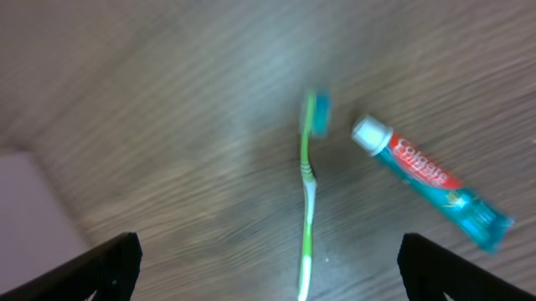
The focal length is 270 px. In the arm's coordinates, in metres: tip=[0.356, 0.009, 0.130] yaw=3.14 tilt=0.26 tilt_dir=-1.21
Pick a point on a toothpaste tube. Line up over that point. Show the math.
Toothpaste tube: at (484, 224)
Going straight down, the gripper lands at: (282, 158)
Gap right in the picture ≈ 0.161 m
Gap up in the picture ≈ -0.045 m
Picture right, in the arm's axes = (cos(yaw), sin(yaw)) = (cos(3.14), sin(3.14)) = (-1.000, 0.002)
Picture up, in the arm's axes = (-sin(yaw), cos(yaw)) = (-0.002, -1.000)
Move = gap right * picture right + gap up * picture up = 0.161 * (-1.000, 0.002) + (-0.045) * (-0.002, -1.000) = (-0.161, 0.045) m
New position = tip + move = (0.356, 0.009) + (-0.161, 0.045) = (0.195, 0.054) m
Distance to move = sqrt((-0.161)^2 + 0.045^2) = 0.167 m
Already lined up (within 0.02 m)? 0.167 >= 0.02, so no
